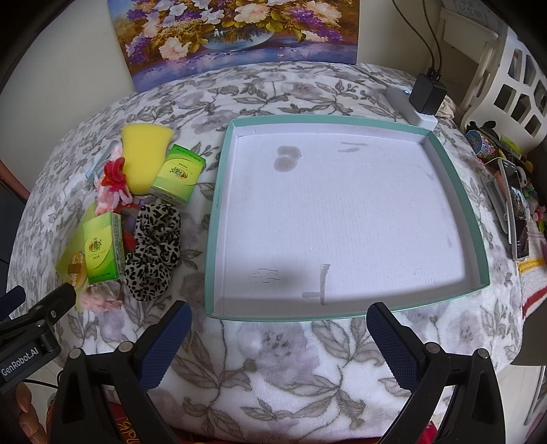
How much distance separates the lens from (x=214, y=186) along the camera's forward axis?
235 millimetres

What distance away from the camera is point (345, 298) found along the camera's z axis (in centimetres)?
17.8

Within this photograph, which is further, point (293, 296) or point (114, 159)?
point (114, 159)

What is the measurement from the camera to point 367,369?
0.152m

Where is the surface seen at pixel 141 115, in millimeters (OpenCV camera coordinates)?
(-298, -276, 332)

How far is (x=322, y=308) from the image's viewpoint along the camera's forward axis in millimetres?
176

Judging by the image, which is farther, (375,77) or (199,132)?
(375,77)

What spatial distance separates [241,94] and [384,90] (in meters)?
0.285

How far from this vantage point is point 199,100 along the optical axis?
1.024ft

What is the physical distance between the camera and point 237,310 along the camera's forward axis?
18.0cm

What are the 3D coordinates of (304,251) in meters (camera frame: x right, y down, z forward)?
(0.026, 0.011, 0.196)

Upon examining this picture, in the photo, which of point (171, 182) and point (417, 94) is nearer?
point (171, 182)

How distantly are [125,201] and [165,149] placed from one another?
0.292ft

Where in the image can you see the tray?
(219, 205)

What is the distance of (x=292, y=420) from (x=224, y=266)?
162 millimetres

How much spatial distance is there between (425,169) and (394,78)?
13.09 inches

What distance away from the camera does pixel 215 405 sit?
0.477ft

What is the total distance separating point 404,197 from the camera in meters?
0.212
